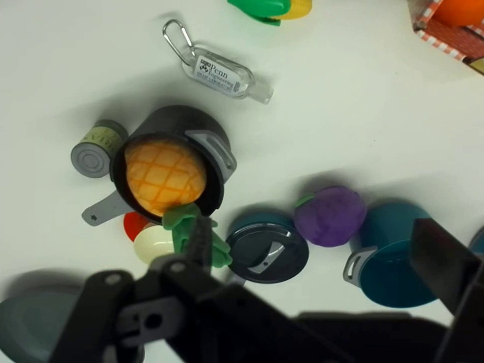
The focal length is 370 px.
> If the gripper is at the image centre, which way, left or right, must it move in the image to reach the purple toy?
Right.
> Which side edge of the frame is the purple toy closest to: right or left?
Right.
